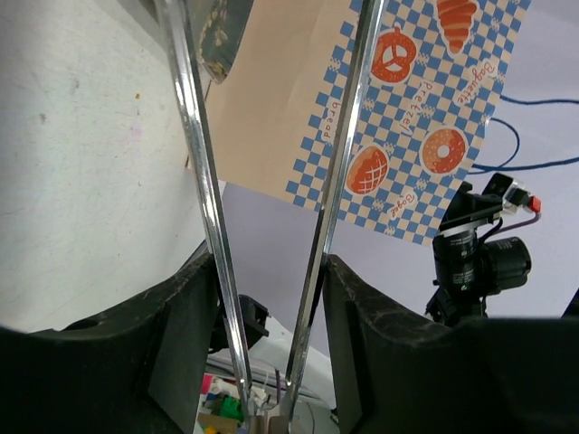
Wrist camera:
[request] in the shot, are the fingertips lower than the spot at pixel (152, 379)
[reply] no
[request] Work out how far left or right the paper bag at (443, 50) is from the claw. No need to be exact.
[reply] right 16 cm
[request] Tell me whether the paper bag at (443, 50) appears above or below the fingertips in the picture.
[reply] above
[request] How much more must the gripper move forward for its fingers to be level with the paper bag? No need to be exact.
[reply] about 27 cm
